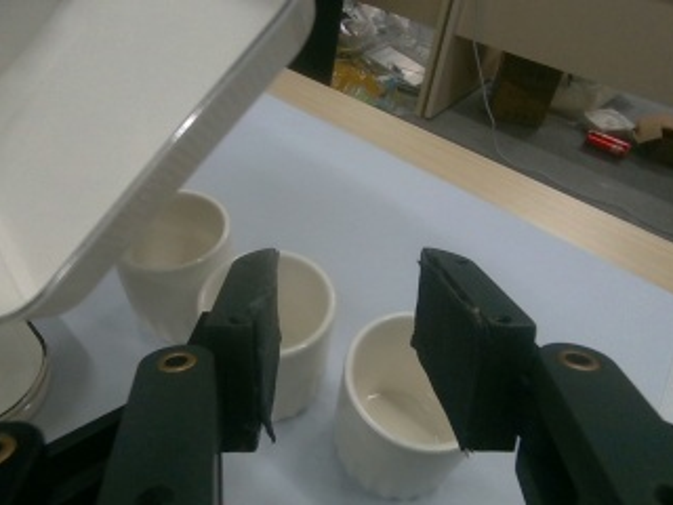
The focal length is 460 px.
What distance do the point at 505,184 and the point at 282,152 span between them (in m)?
0.208

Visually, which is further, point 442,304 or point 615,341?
point 615,341

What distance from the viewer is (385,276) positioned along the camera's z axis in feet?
1.034

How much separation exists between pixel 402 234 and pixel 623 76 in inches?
53.02

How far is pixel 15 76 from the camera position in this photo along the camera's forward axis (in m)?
0.221

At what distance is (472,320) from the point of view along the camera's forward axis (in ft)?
0.249

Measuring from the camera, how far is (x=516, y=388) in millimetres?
75

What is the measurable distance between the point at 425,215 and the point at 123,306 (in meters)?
0.228

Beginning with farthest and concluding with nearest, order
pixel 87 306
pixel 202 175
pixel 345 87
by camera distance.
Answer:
pixel 345 87 → pixel 202 175 → pixel 87 306

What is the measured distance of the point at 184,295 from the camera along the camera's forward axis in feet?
0.743

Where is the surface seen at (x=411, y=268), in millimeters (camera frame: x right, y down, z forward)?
(51, 11, 322)

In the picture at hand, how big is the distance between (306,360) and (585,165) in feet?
5.830

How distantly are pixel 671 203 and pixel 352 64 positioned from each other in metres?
1.290

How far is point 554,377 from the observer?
0.065 meters

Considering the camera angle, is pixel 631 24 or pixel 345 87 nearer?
pixel 631 24

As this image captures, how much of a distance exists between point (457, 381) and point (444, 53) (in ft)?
5.743

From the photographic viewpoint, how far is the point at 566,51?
1.401 m

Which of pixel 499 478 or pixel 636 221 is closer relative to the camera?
pixel 499 478

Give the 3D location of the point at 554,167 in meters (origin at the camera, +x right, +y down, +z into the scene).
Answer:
(0.761, -0.299, 1.654)

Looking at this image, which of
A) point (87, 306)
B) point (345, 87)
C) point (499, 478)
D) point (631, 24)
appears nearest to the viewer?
point (499, 478)

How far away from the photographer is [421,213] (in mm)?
363

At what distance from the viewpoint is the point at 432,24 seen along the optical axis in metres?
1.624

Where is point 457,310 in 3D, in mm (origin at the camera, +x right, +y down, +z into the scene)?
(21, 10, 82)
